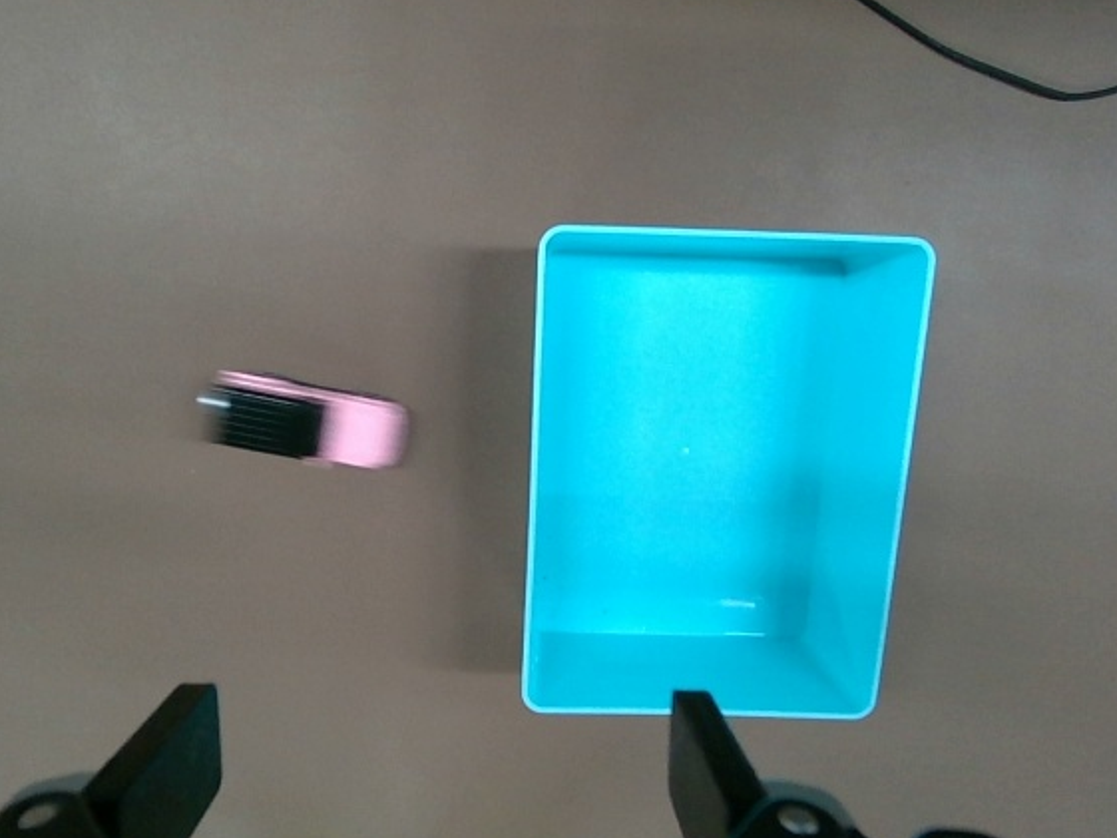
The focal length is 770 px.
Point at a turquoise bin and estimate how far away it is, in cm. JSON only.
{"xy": [727, 239], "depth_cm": 45.3}
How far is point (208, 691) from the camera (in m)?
0.149
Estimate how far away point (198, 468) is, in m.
0.582
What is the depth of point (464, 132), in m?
0.539
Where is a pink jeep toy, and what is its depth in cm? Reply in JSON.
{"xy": [303, 426], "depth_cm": 56.2}
